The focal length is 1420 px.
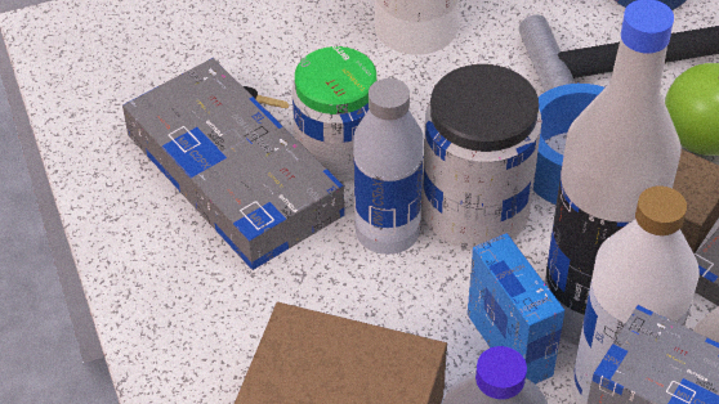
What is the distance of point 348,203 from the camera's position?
3.834 feet

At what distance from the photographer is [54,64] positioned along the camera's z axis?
1277mm

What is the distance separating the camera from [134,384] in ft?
3.466

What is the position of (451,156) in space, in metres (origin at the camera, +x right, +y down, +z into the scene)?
(0.068, -0.034, 1.057)

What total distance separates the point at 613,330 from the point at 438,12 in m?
0.405

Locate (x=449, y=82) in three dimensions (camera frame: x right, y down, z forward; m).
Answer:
(0.067, -0.090, 1.075)

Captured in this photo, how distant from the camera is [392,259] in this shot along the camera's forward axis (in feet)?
3.710

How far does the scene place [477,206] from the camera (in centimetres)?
108.9

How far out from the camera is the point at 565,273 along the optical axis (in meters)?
1.026

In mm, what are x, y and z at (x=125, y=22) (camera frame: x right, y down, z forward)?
(-216, -166, 1313)

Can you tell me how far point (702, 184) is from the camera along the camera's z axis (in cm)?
112.5

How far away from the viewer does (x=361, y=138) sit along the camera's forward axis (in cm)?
105.5

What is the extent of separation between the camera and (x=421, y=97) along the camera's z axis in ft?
4.091
